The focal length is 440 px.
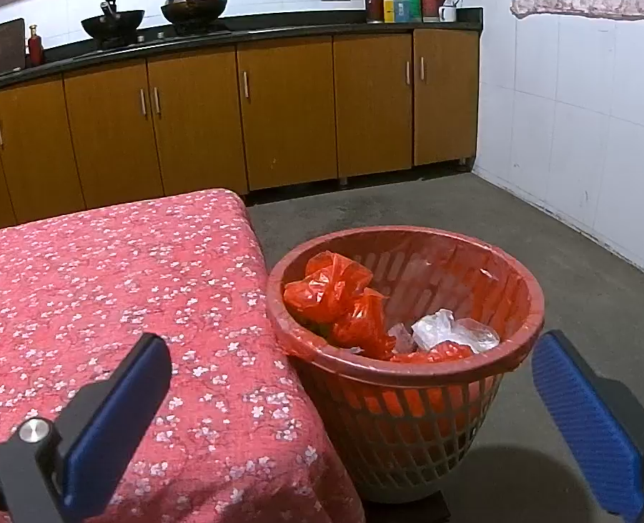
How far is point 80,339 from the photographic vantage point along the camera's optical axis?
1.231 feet

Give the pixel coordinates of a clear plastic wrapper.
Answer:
(453, 331)

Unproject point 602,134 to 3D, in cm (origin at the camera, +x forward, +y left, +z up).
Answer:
(128.4, -99.5, 43.2)

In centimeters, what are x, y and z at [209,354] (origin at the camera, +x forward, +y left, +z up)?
(35.8, 9.6, -7.9)

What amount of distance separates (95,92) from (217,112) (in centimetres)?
54.2

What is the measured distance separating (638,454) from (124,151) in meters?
1.928

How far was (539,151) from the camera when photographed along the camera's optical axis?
5.402 feet

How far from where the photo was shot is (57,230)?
2.010ft

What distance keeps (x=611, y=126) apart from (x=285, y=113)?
131.1cm

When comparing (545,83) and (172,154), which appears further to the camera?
(172,154)

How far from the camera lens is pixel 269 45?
164.6 cm

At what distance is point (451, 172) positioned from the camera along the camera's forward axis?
7.180 feet

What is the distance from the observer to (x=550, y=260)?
137.3 cm

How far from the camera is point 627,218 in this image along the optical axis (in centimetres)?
125.1

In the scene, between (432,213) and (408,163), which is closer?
(432,213)

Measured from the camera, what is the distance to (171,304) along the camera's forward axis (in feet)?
1.398

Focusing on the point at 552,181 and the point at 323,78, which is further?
the point at 323,78

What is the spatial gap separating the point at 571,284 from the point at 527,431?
0.645m
